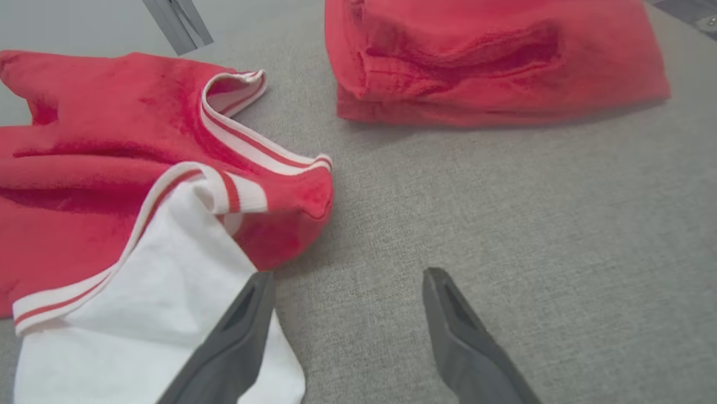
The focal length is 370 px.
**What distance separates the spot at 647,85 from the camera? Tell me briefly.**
The camera is 16.9 centimetres from the spot at 647,85.

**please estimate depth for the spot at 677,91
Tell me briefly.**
I'd estimate 16.9 centimetres.

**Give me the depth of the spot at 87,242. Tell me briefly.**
Depth: 17.7 centimetres.

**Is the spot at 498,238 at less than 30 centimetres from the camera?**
yep

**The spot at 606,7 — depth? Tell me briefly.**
17.3 centimetres.

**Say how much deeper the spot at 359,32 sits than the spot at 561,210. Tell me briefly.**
Roughly 4.6 centimetres farther from the camera.

